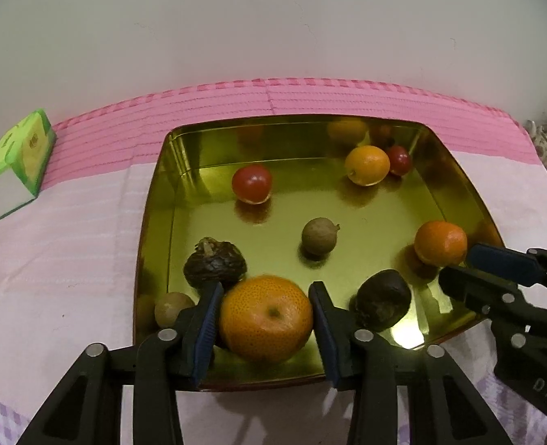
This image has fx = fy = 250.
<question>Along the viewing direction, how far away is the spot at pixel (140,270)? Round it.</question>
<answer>0.11 m</answer>
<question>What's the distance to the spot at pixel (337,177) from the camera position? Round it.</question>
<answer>0.21 m</answer>
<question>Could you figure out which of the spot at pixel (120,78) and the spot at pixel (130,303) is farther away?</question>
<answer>the spot at pixel (120,78)</answer>
